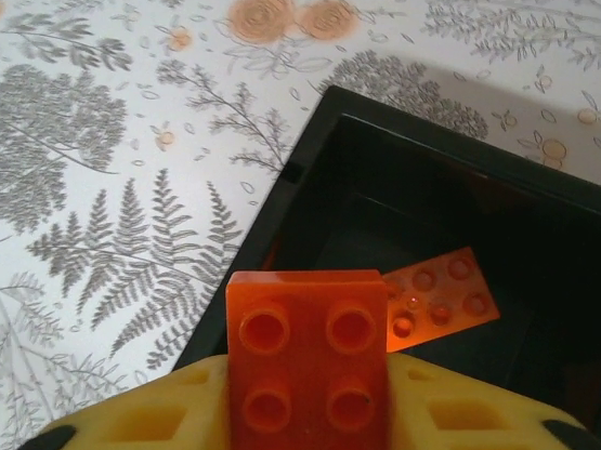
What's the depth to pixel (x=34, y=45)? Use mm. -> 275 mm
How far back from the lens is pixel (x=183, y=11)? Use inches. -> 10.3 in
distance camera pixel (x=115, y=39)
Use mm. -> 266 mm
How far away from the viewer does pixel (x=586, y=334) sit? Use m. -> 0.139 m
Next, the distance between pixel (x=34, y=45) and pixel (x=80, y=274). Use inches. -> 6.4 in
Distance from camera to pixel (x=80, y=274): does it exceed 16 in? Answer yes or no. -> No
